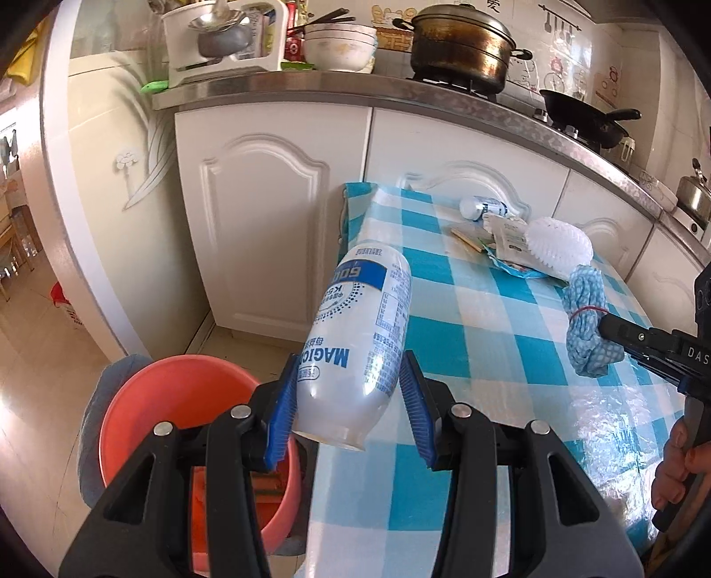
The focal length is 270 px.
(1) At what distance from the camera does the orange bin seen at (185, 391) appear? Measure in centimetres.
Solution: 26.6
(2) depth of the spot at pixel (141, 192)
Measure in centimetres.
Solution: 44.5
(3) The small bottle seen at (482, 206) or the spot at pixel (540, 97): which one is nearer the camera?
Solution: small bottle seen at (482, 206)
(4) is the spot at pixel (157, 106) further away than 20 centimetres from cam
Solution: yes
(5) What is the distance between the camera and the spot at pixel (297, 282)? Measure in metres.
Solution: 0.637
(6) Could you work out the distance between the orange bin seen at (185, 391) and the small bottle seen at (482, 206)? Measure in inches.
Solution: 19.4
